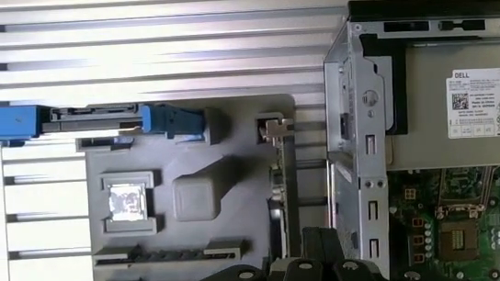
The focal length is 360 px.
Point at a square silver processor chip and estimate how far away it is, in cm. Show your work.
Position in the image: (127, 198)
Edge pixels: (126, 183), (129, 220)
Apparent size = sqrt((129 - 126)^2 + (220 - 183)^2) = 37 px
Physical size: about 3.7 cm
Depth = focal length * physical size / apparent size = 360 * 3.7 / 37 = 36.0 cm
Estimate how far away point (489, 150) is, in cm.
22.5
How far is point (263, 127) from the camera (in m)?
0.33
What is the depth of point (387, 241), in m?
0.21
